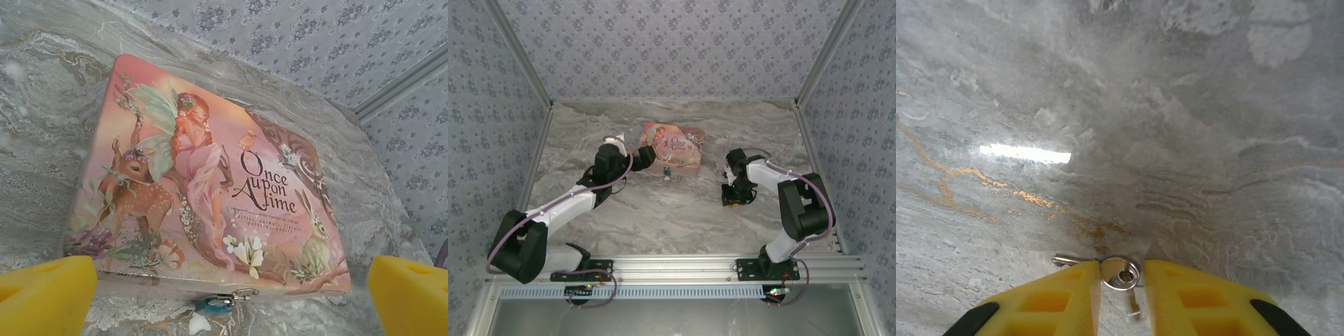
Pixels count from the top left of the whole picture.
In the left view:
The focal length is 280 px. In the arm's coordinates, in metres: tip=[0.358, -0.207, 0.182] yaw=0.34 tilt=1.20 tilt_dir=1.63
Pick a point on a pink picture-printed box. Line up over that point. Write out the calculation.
Pink picture-printed box: pixel (210, 175)
Where the gripper would land: (102, 328)
Gap right in the image ≈ 0.033 m
Gap up in the image ≈ 0.101 m
Image right, in the arm's axes = (cos(yaw), sin(yaw)) = (cos(0.34), sin(0.34)) = (0.943, 0.333)
Image up, in the arm's axes = (-sin(yaw), cos(yaw)) = (-0.333, 0.943)
Move = gap right · image right + gap up · image up = 0.033 · (0.943, 0.333) + 0.101 · (-0.333, 0.943) = (-0.003, 0.106) m
Goal = tip + move = (0.358, -0.207) + (-0.003, 0.106) = (0.355, -0.101) m
Distance to move = √((-0.003)² + 0.106²) = 0.106 m
Lined up already (within 0.02 m)? 0.106 ≥ 0.02, so no
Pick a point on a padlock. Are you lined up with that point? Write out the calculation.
Padlock: pixel (213, 303)
Where the gripper would land: (102, 328)
Gap right in the image ≈ 0.067 m
Gap up in the image ≈ 0.018 m
Image right, in the arm's axes = (cos(yaw), sin(yaw)) = (cos(0.34), sin(0.34)) = (0.943, 0.333)
Image up, in the arm's axes = (-sin(yaw), cos(yaw)) = (-0.333, 0.943)
Move = gap right · image right + gap up · image up = 0.067 · (0.943, 0.333) + 0.018 · (-0.333, 0.943) = (0.057, 0.039) m
Goal = tip + move = (0.358, -0.207) + (0.057, 0.039) = (0.415, -0.168) m
Distance to move = √(0.057² + 0.039²) = 0.069 m
Lined up (within 0.02 m)? 0.069 ≥ 0.02, so no
